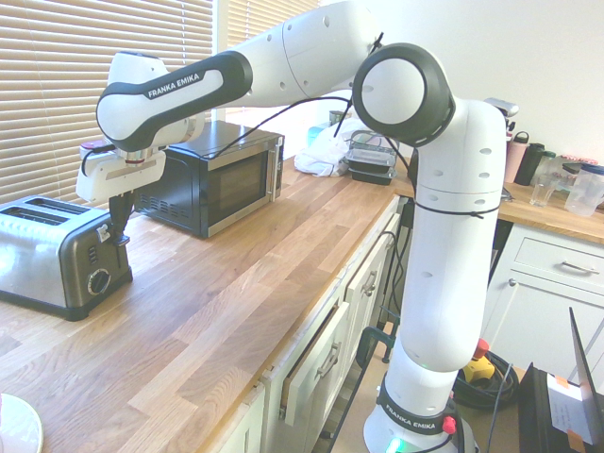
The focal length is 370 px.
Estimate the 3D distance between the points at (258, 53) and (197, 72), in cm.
8.3
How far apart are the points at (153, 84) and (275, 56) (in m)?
0.17
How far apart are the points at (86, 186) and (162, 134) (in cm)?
18.1
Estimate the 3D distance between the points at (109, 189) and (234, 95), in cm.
33.2
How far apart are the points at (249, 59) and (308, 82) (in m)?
0.08
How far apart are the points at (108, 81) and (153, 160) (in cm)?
17.9
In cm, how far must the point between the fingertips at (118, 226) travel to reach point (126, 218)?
2.7
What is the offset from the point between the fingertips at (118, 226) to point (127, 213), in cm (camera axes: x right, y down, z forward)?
2.3, -2.7, -0.7
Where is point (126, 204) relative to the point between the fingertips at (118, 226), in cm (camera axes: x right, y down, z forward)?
2.8, -4.6, -2.2
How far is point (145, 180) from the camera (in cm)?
75.9
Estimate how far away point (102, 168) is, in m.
0.63
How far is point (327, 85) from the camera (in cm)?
49.3
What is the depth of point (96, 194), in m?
0.64
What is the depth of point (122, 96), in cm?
51.4
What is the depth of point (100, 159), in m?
0.63
